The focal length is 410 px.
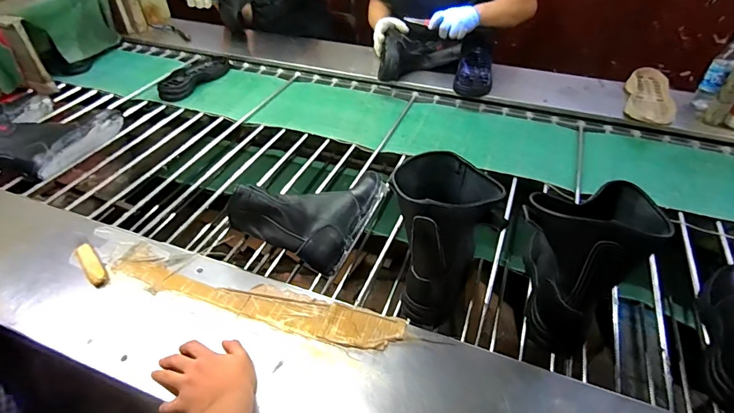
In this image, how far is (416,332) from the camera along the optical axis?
64.5cm

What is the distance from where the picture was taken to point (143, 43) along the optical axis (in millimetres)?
1581

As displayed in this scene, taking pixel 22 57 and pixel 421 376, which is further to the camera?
pixel 22 57

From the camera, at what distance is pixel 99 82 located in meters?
1.38

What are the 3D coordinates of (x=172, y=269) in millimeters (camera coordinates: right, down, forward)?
(-354, 115, 738)

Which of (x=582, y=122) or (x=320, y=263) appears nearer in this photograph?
(x=320, y=263)

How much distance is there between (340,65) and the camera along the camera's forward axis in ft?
5.14

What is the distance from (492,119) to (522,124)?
0.09 m

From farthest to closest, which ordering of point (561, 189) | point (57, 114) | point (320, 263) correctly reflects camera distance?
point (57, 114)
point (561, 189)
point (320, 263)

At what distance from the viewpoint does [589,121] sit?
3.811 feet

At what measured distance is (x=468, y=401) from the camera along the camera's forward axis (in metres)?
0.57

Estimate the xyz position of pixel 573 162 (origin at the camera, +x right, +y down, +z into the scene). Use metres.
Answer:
(0.524, -0.111, 1.032)

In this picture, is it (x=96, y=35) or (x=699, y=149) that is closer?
(x=699, y=149)

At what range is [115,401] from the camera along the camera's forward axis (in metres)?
1.22

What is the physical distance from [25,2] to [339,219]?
4.001 ft

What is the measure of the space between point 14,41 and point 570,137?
1628 mm

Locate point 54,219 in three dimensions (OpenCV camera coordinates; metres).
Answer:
(-0.633, 0.026, 0.822)

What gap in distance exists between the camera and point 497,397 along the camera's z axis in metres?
0.58

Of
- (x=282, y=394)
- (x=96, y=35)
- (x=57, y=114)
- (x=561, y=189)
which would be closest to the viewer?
(x=282, y=394)

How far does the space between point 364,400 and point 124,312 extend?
1.392ft

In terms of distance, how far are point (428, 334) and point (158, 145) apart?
912 mm

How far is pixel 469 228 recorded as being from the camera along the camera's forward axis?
1.867 feet

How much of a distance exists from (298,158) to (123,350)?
0.59m
